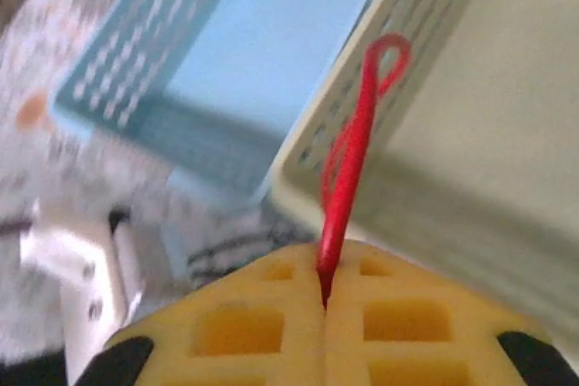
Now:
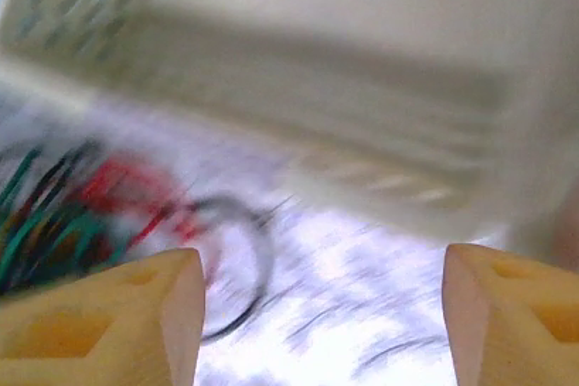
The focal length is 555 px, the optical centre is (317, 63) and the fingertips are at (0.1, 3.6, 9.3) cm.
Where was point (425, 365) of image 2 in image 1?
out of view
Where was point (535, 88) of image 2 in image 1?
out of view
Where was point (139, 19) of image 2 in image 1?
[373, 161]
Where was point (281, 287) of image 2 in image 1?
out of view
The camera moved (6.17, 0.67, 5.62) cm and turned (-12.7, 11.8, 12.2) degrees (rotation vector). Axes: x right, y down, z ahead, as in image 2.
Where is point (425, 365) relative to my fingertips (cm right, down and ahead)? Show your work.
In image 1: out of view, so can't triangulate
Depth by eye ≈ 21.7 cm
Right of the camera ≈ 4.3 cm
Down from the camera ≈ 12.0 cm
From the fingertips = (right, down, depth) − fingertips = (4.3, 12.0, 21.7) − (0.1, 3.6, 9.3) = (4.2, 8.4, 12.4) cm
Between the fingers? no
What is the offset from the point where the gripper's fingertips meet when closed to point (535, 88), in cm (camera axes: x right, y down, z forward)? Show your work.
In image 1: out of view, so can't triangulate
Depth by eye ≈ 22.8 cm
Right of the camera = (x − centre x) × depth ÷ focal length = (535 − 317) × 22.8 ÷ 555 = 9.0 cm
Down from the camera = (y − centre y) × depth ÷ focal length = (88 − 63) × 22.8 ÷ 555 = 1.0 cm
From the fingertips = (right, down, depth) − fingertips = (9.0, 1.0, 22.8) − (0.1, 3.6, 9.3) = (8.9, -2.6, 13.5) cm
Between the fingers? no
